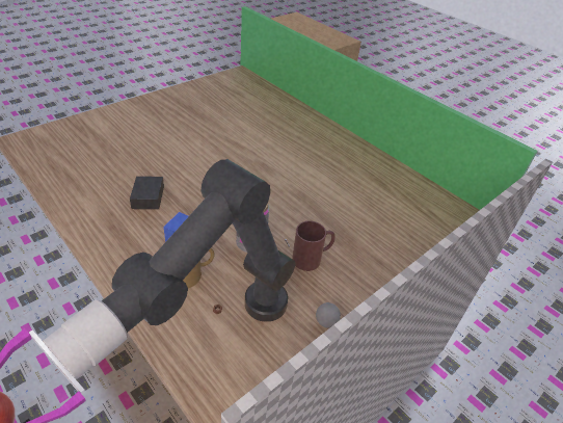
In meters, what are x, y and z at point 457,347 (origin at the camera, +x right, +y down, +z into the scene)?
(0.716, 0.553, 1.870)

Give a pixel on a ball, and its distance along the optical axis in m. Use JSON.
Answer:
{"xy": [327, 315], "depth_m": 1.032}

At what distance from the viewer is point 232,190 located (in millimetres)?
708

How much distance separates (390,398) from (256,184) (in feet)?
3.90

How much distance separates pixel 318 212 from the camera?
53.53 inches

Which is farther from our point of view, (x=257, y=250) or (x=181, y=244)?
(x=257, y=250)

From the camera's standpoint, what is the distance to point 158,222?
4.184ft

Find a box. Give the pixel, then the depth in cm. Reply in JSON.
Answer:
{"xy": [146, 192], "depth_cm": 130.5}

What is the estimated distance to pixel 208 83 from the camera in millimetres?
1899

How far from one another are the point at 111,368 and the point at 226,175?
1.28 m

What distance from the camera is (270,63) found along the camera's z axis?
1898mm

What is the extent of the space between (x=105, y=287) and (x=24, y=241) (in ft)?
4.13

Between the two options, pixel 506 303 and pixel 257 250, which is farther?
pixel 506 303

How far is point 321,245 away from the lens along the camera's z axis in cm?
114.1

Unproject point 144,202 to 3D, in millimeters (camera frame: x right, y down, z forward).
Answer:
(-389, -27, 1292)

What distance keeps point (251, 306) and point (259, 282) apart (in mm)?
78

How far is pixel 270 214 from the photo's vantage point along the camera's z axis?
1.34 meters

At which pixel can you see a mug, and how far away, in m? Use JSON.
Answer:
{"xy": [310, 249], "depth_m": 1.135}

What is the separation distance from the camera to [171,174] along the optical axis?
1.44m

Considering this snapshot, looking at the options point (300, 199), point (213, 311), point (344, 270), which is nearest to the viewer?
point (213, 311)
